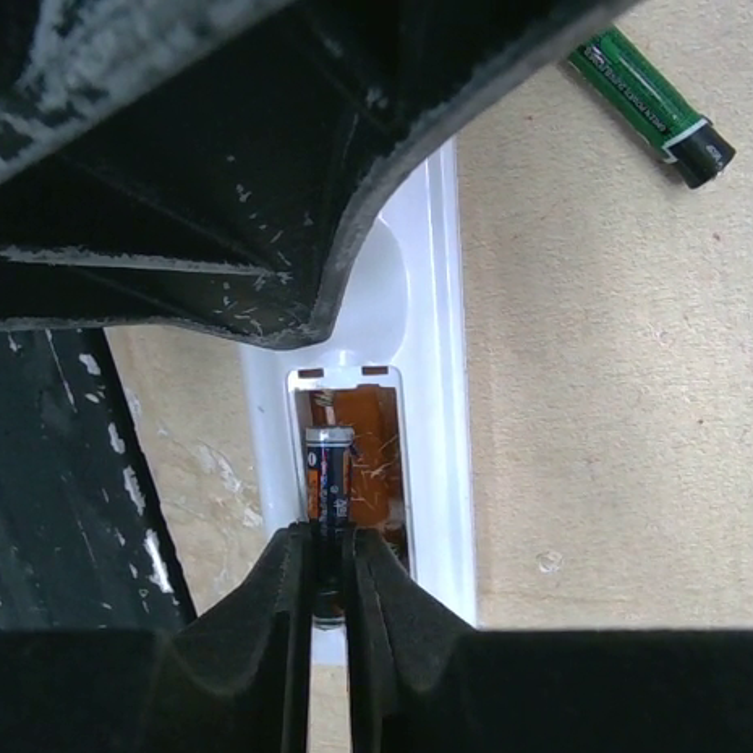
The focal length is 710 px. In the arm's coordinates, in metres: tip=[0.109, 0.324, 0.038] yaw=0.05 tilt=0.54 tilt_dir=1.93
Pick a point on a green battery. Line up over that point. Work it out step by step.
Green battery: at (616, 67)
Spot straight below the gripper: (350, 473)
Gap right in the image ≈ 0.050 m
Gap up in the image ≈ 0.089 m
Image right, in the arm's axes = (cos(yaw), sin(yaw)) = (cos(0.05), sin(0.05)) = (0.999, 0.050)
Image up, in the arm's axes = (-sin(yaw), cos(yaw)) = (-0.050, 0.999)
Move = gap right × image right + gap up × image up = 0.050 × (0.999, 0.050) + 0.089 × (-0.050, 0.999) = (0.045, 0.091) m
New position = tip + move = (0.109, 0.324) + (0.045, 0.091) = (0.154, 0.415) m
Length of the move = √(0.045² + 0.091²) = 0.102 m
Already lined up (within 0.02 m)? 0.102 ≥ 0.02, so no
